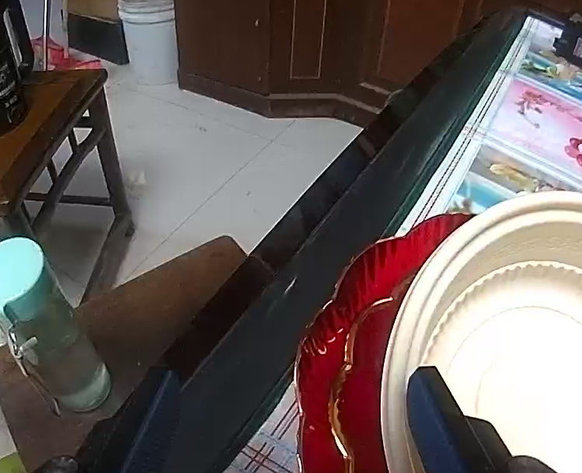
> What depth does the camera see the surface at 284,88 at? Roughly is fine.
151 centimeters
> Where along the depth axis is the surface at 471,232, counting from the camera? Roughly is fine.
15 centimeters
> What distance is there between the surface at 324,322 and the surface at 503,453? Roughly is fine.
10 centimeters
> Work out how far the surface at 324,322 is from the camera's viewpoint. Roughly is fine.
18 centimeters
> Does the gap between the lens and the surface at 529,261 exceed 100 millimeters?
yes
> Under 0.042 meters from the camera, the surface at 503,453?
no
